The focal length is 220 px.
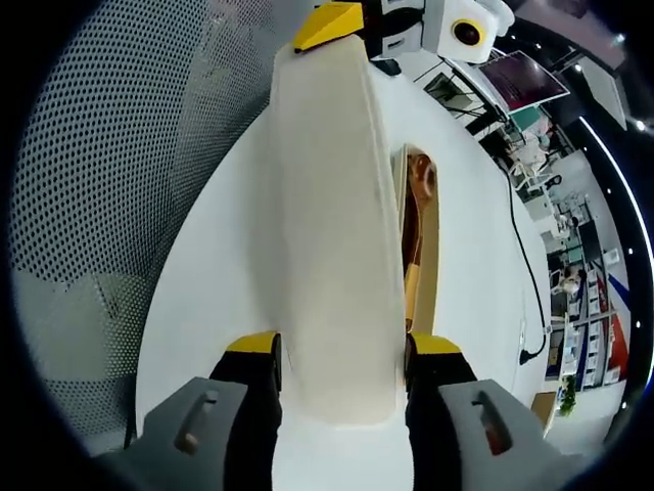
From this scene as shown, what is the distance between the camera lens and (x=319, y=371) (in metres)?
0.092

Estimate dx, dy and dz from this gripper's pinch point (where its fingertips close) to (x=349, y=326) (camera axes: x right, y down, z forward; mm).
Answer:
(-6, -17, -37)

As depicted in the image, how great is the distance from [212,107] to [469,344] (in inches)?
14.43

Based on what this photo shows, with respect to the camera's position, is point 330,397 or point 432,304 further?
point 432,304

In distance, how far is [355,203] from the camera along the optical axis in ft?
0.298

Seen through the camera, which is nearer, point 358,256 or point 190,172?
point 358,256

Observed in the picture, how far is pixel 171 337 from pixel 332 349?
0.335ft

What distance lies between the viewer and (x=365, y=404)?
89 millimetres

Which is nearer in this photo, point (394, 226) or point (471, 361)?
point (394, 226)

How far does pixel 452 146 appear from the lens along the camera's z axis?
346 millimetres

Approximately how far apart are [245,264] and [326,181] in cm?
8.0

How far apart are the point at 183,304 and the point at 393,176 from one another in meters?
0.220

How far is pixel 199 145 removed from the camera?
135 millimetres

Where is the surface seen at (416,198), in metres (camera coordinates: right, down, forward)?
(0.077, -0.040, 0.200)

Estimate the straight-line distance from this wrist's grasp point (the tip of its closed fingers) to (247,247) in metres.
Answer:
0.088

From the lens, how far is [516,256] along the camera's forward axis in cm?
37.6

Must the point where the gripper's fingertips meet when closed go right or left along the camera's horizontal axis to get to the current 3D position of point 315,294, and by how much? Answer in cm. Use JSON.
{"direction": "left", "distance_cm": 2.1}

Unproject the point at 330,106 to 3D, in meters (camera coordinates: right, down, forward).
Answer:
(-0.004, -0.072, 0.102)

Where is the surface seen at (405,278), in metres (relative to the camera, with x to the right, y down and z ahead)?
(0.055, 0.032, 0.169)

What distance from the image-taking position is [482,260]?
275 mm

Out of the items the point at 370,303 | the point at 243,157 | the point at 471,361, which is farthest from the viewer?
the point at 471,361

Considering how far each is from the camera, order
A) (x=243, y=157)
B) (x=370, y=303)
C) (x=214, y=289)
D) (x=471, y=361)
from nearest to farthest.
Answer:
1. (x=370, y=303)
2. (x=214, y=289)
3. (x=243, y=157)
4. (x=471, y=361)

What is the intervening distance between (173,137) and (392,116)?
283 mm

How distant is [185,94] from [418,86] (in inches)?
19.86

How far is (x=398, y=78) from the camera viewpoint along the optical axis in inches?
13.99

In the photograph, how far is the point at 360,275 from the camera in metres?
0.090

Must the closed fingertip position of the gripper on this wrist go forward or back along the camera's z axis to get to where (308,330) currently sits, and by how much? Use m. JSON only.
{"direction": "back", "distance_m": 0.035}
